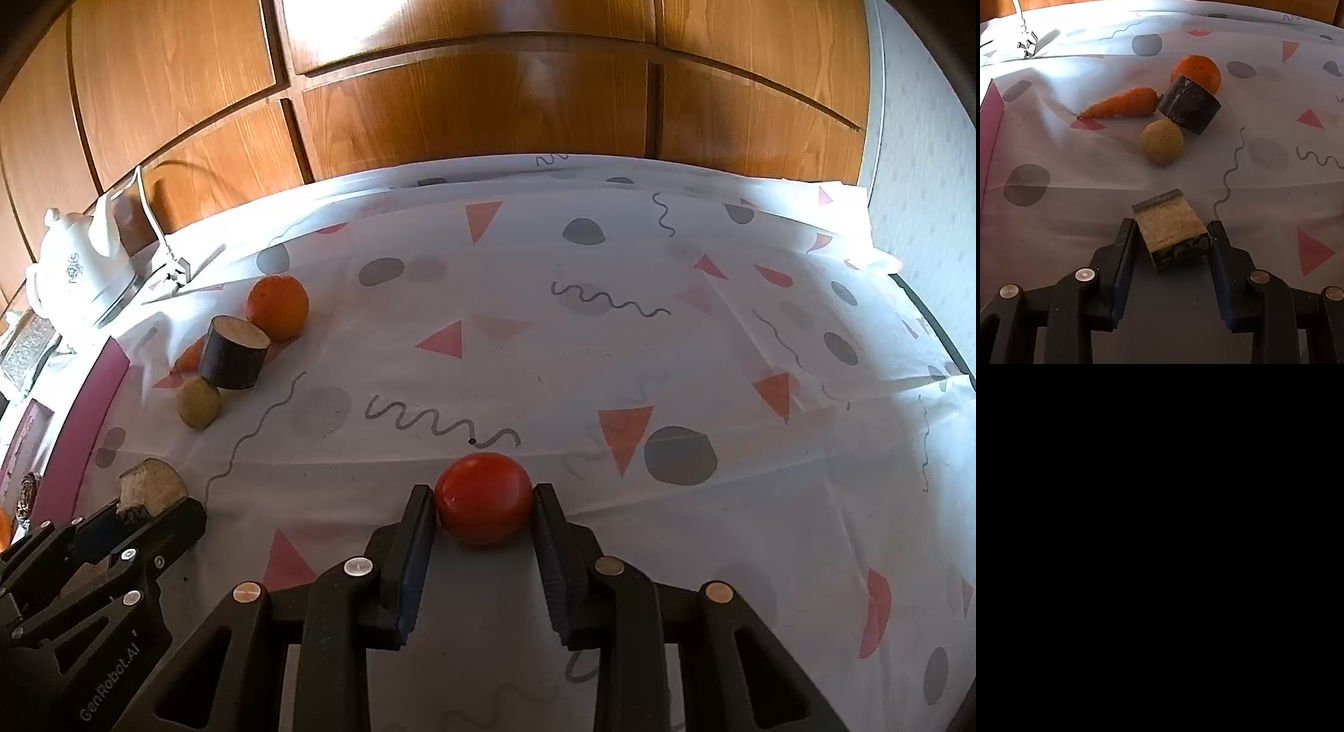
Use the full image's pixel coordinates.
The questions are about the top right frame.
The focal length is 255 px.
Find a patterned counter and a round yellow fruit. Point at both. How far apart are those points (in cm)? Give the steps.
Patterned counter: pixel (1277, 129), depth ≈ 18.2 cm
Round yellow fruit: pixel (1163, 142), depth ≈ 14.5 cm
Difference in the image plane ≈ 8.7 cm
Depth difference = 18.2 − 14.5 = 3.7 cm
Total distance = √(difference in the image plane² + depth difference²) = √(8.7² + 3.7²) = 9.5 cm
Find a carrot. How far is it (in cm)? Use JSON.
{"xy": [1121, 108], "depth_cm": 17.5}
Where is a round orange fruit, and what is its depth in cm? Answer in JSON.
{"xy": [1197, 72], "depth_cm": 17.9}
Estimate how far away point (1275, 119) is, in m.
0.19
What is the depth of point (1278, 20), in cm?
34.5
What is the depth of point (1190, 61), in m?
0.18
